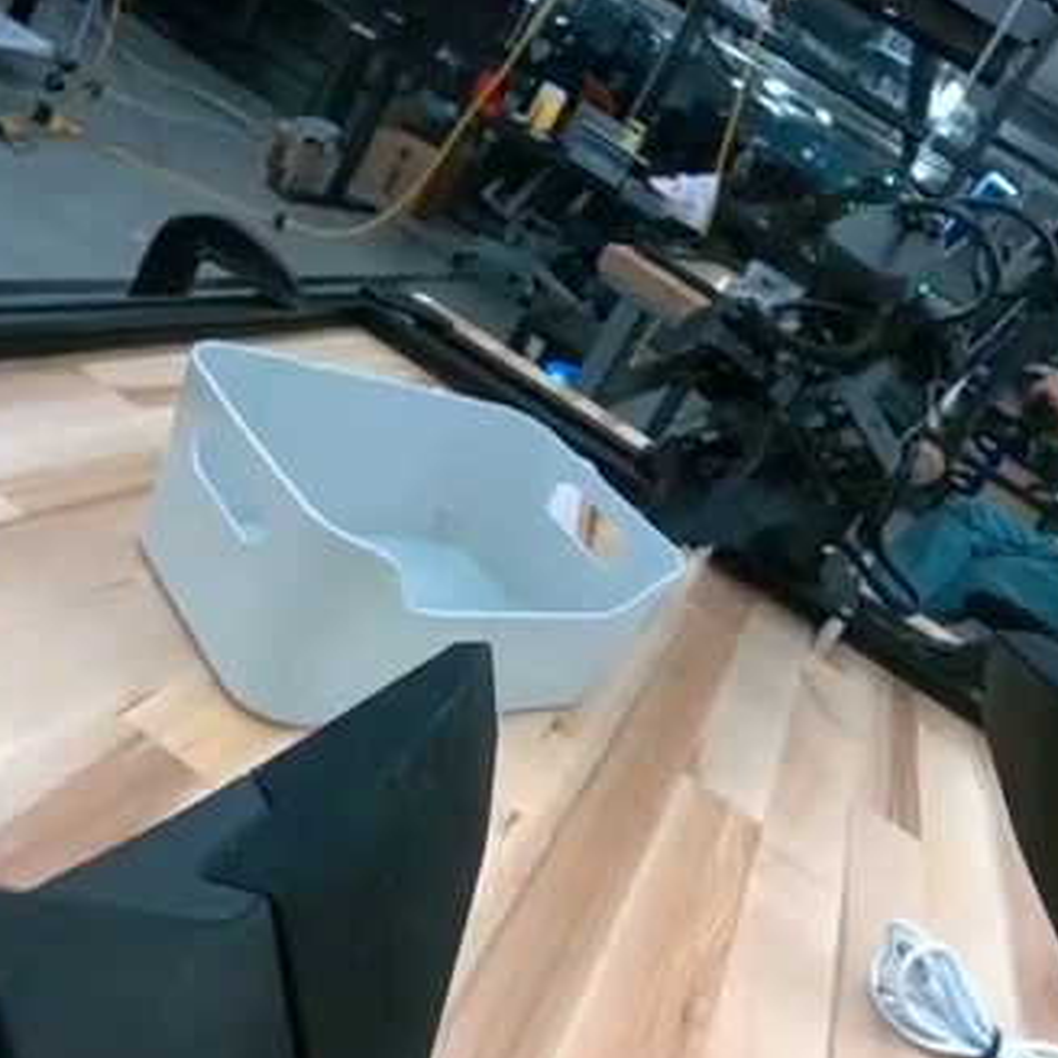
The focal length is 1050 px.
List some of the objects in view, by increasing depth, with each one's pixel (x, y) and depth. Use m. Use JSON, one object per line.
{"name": "white plastic bin", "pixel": [318, 535], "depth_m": 0.337}
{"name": "cardboard box", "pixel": [396, 160], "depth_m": 4.660}

